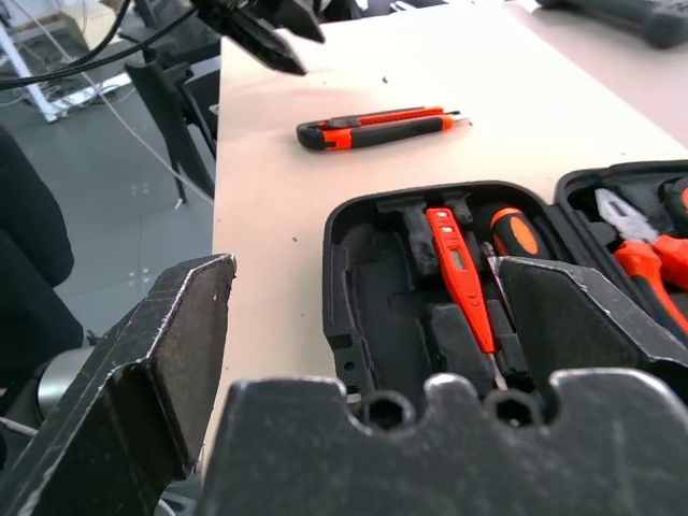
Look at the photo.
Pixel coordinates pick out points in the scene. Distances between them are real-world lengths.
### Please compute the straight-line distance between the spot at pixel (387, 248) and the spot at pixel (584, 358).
The distance separating the spot at pixel (387, 248) and the spot at pixel (584, 358) is roughly 209 millimetres.

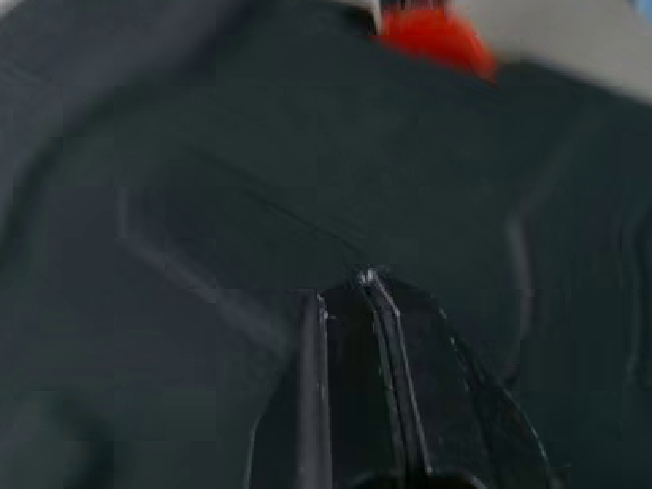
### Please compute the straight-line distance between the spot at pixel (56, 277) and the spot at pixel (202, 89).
The distance separating the spot at pixel (56, 277) and the spot at pixel (202, 89) is roughly 53 millimetres.

